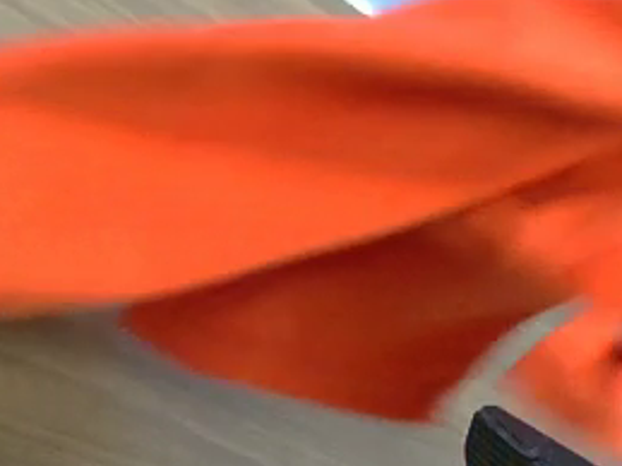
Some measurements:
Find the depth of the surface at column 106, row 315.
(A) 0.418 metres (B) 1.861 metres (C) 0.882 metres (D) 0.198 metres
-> (A)
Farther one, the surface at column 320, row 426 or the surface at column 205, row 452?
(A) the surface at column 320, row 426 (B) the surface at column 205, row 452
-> (A)
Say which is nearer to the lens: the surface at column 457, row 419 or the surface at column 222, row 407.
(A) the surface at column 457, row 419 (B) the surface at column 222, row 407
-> (B)
